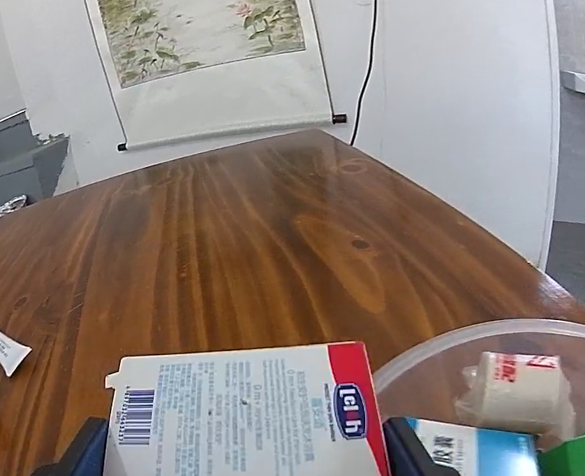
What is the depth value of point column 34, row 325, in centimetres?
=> 33.6 centimetres
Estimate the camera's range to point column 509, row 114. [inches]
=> 42.7 inches
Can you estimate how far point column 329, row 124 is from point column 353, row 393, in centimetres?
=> 120.0 centimetres
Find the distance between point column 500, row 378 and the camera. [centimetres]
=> 17.2 centimetres
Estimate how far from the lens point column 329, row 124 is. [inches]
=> 49.0 inches
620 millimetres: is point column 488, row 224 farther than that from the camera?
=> Yes
